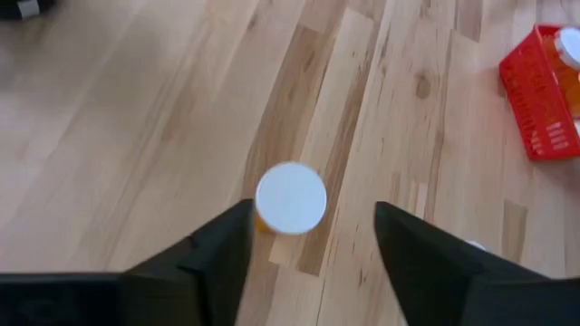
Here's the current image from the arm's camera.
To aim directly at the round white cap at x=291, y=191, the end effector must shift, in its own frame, down.
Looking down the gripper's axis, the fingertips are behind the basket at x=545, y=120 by 21.4 cm.
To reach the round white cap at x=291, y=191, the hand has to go left.
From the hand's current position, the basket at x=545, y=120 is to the right.
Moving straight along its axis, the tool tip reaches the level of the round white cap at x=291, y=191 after 7.1 cm.
